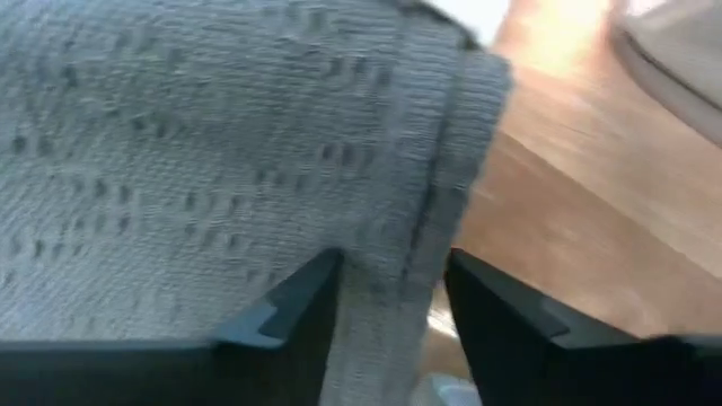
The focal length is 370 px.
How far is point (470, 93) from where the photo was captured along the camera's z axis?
0.330ft

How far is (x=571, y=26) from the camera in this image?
0.099m

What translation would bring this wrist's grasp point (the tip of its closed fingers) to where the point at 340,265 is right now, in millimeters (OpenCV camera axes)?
(-16, -2, -10)

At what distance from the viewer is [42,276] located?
0.109 metres

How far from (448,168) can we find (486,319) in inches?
1.68

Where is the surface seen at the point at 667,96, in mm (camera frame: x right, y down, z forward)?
(85, -30, 100)

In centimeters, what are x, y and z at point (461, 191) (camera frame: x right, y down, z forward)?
(2.9, -0.4, 10.4)

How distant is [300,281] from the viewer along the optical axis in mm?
80

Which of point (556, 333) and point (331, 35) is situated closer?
point (556, 333)

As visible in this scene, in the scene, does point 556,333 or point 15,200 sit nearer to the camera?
point 556,333

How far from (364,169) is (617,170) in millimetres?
72

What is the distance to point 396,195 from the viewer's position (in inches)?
4.13

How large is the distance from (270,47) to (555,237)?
0.097 m

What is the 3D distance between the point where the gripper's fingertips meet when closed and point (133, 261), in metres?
0.079

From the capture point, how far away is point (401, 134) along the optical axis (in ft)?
0.337

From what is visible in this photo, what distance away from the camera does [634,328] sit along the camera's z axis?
10.8 cm

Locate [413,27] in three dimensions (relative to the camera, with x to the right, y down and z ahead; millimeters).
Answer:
(14, -49, 100)

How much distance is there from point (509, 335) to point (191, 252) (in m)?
0.089

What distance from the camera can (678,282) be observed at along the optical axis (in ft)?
0.346

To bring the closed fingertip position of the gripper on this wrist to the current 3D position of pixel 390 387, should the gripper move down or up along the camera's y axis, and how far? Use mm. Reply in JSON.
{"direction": "down", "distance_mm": 38}

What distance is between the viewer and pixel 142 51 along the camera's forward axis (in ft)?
0.328

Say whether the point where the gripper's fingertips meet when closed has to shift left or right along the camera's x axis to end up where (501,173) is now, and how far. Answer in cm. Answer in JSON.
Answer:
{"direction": "right", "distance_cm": 2.9}

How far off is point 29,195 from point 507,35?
0.472 ft

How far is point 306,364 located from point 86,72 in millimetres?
99
